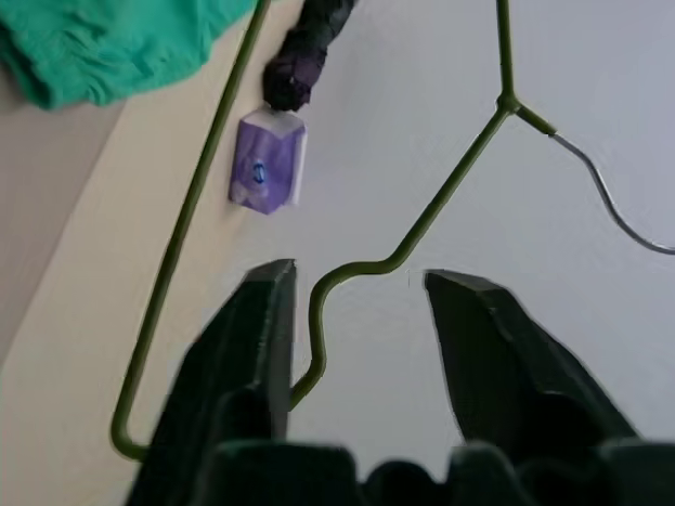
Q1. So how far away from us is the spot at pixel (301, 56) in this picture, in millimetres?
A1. around 486 mm

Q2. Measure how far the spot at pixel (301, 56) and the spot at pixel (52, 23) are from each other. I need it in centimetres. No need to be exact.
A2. around 32 cm

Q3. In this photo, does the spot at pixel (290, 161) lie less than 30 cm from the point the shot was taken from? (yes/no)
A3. no

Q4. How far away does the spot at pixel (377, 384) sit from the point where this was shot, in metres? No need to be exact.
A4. around 0.68 m

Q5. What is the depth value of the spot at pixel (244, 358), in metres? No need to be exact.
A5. around 0.07 m

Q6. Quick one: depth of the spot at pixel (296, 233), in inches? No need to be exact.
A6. around 27 in

